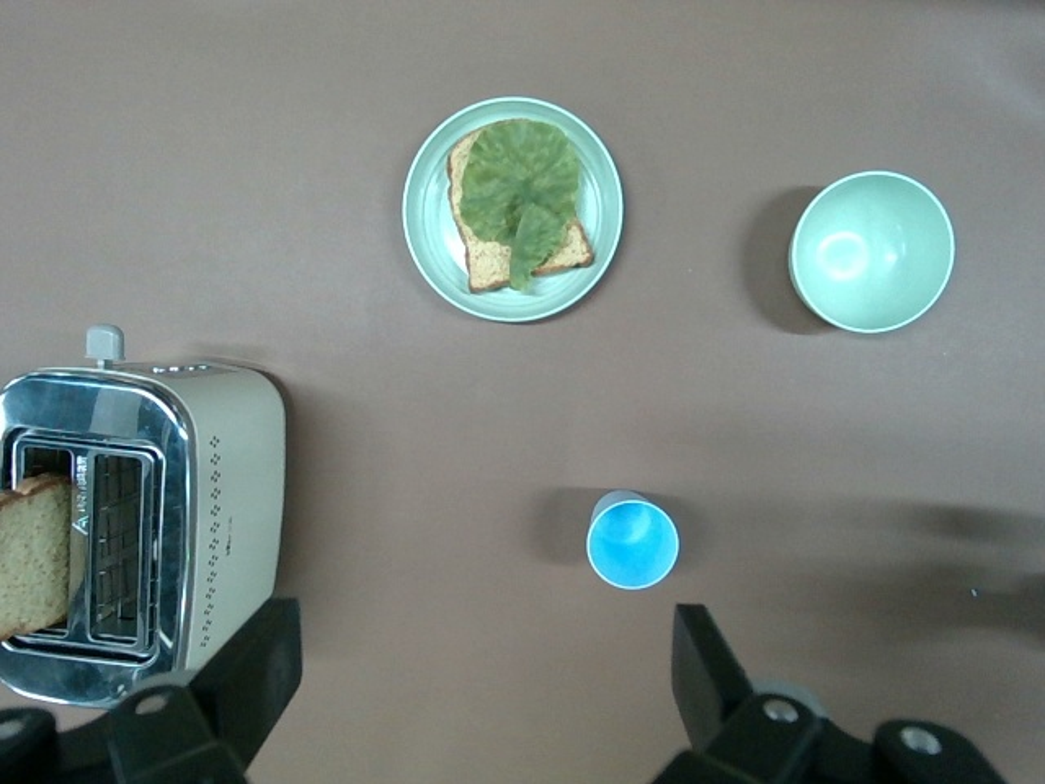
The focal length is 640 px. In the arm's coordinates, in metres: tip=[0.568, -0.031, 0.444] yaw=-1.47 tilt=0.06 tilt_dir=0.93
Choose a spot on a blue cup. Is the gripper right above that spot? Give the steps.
Blue cup: pixel (632, 539)
Going straight down, the gripper lands at: (537, 439)
Offset right in the picture ≈ 0.087 m
Offset up in the picture ≈ -0.092 m
Picture right, in the arm's axes = (cos(yaw), sin(yaw)) = (cos(-1.47), sin(-1.47)) = (0.101, -0.995)
Picture up, in the arm's axes = (-sin(yaw), cos(yaw)) = (0.995, 0.101)
Move = offset right · picture right + offset up · picture up = 0.087 · (0.101, -0.995) + (-0.092) · (0.995, 0.101) = (-0.083, -0.096) m
New position = tip + move = (0.568, -0.031) + (-0.083, -0.096) = (0.485, -0.127) m
Distance to move = √((-0.083)² + (-0.096)²) = 0.127 m
Lined up (within 0.02 m)? 0.127 ≥ 0.02, so no
